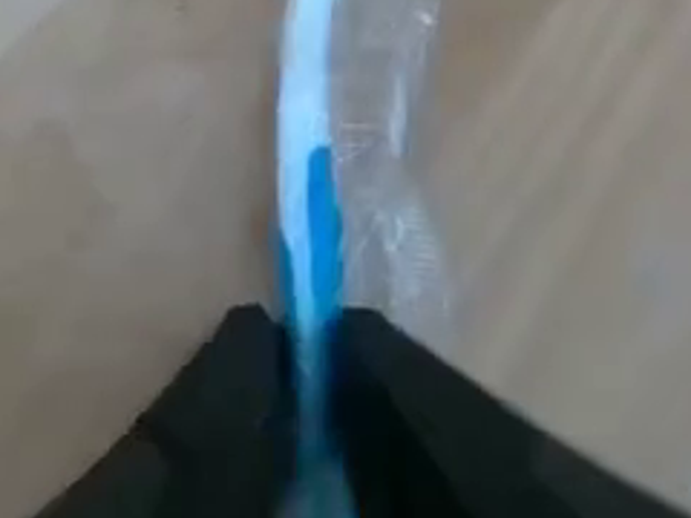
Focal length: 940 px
Question: How far apart are the surface at x=585, y=338 and the surface at x=306, y=225 in real space, point to point?
Answer: The surface at x=585, y=338 and the surface at x=306, y=225 sit about 4.0 centimetres from each other.

Question: Measure how far the surface at x=686, y=320 and the surface at x=534, y=355 are from each other.
Answer: The real-world distance between the surface at x=686, y=320 and the surface at x=534, y=355 is approximately 2.2 centimetres.

Question: Give me the range from the camera to the surface at x=534, y=355.
Answer: The camera sees the surface at x=534, y=355 at a depth of 11.9 centimetres.

Question: Does the surface at x=312, y=188 sit beyond the 4.7 centimetres mark from the camera? (yes/no)
Answer: yes

Question: Is the surface at x=306, y=225 more remote from the camera than the surface at x=686, y=320? (yes/no)
Answer: no

